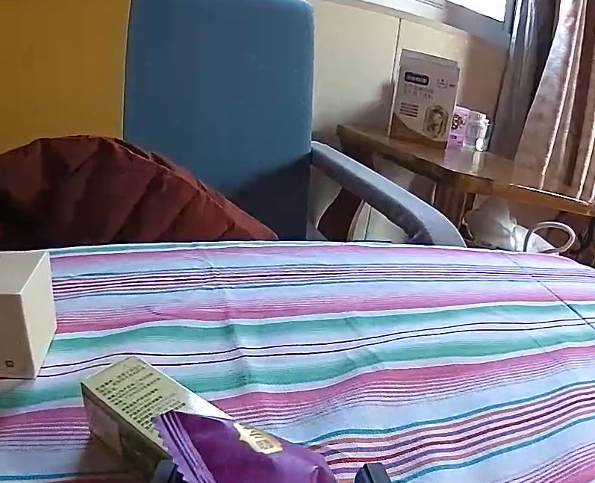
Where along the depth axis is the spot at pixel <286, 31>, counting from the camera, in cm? around 89.2 cm
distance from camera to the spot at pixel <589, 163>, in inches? around 51.4 in
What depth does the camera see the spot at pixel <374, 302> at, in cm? around 32.7 cm
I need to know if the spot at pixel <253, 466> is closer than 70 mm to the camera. no
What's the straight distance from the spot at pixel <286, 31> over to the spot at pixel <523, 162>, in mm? around 912 mm
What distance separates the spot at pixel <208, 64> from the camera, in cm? around 84.1 cm
